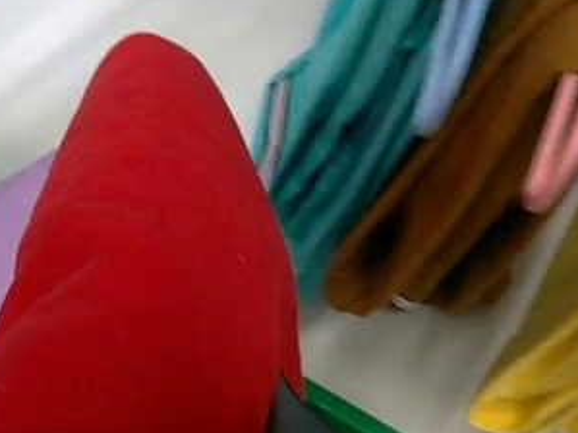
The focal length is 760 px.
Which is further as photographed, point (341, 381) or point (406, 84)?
point (341, 381)

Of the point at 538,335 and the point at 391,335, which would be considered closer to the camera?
the point at 538,335

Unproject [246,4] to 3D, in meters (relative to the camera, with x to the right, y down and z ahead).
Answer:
(-0.037, -0.181, 0.658)

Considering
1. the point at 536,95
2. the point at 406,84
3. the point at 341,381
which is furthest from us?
the point at 341,381

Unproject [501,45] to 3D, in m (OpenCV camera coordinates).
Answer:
(0.068, -0.055, 0.252)

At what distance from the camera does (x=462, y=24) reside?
25.8 cm

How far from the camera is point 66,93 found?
57.5 centimetres

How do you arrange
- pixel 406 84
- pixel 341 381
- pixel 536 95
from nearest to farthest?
pixel 536 95 → pixel 406 84 → pixel 341 381

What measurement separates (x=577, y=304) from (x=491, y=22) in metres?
0.110

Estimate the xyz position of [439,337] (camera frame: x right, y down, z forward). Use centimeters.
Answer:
(9.7, 7.9, 49.7)

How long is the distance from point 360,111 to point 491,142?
0.079 meters

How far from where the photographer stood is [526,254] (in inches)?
21.41

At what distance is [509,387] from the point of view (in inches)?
13.21

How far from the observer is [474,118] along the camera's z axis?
26.7cm

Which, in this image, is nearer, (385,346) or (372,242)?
(372,242)

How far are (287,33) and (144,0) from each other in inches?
4.92

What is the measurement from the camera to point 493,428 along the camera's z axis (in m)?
0.360

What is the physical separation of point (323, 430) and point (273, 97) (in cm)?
50.9

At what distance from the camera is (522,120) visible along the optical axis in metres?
0.253

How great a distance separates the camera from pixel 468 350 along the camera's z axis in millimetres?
495

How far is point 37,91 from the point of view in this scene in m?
0.571

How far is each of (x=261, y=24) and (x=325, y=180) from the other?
324 mm

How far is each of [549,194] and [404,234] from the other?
0.088 metres
